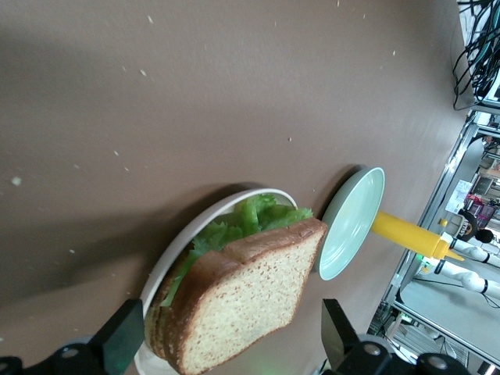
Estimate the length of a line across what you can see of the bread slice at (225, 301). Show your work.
Real size ≈ 16.5 cm
Edge pixels: (151, 347), (320, 244)
Size in pixels = √((320 − 151)² + (347 − 244)²) = 198 px
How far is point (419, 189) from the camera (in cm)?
98.6
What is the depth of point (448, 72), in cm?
67.9
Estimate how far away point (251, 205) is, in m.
0.265
